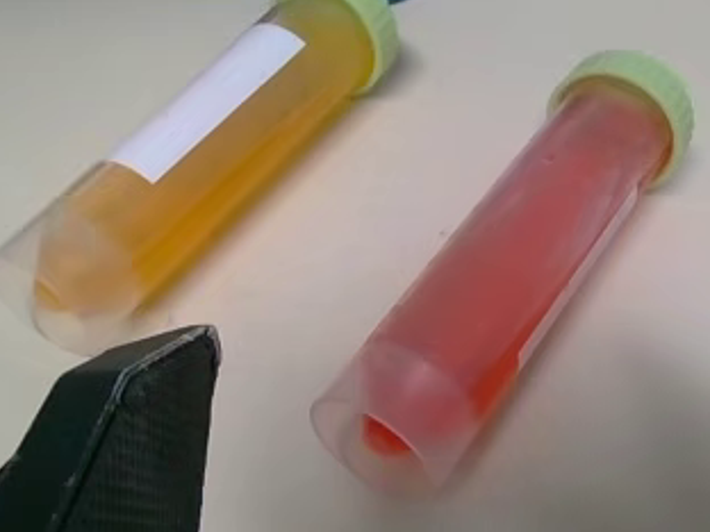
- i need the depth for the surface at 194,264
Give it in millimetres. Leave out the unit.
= 202
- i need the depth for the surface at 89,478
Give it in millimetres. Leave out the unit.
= 68
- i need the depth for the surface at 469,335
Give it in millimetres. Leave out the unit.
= 162
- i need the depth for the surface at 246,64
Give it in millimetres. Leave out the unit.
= 210
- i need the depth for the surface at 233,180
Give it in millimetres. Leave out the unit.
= 199
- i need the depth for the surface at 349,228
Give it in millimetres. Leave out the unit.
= 209
